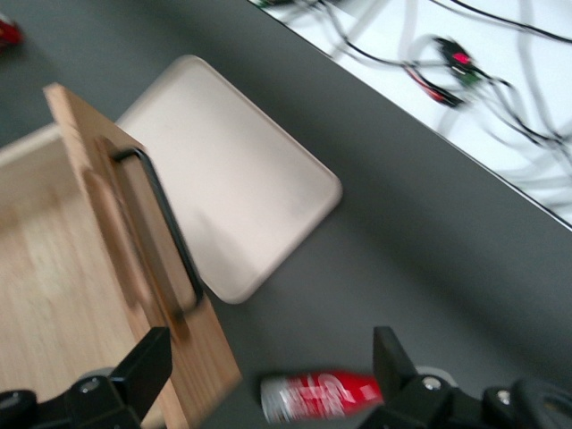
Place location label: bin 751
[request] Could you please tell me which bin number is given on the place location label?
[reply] Bin 751
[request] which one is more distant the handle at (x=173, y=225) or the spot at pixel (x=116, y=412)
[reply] handle at (x=173, y=225)
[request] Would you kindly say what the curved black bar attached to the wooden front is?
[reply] It is the handle of the wooden drawer.
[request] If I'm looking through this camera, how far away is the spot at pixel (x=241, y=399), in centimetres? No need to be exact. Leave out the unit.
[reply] 52
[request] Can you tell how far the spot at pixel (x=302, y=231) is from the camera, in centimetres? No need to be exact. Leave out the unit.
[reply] 55
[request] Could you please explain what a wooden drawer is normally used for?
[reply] It is normally used for storing things.
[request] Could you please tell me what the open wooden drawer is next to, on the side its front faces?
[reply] A pale rounded tray
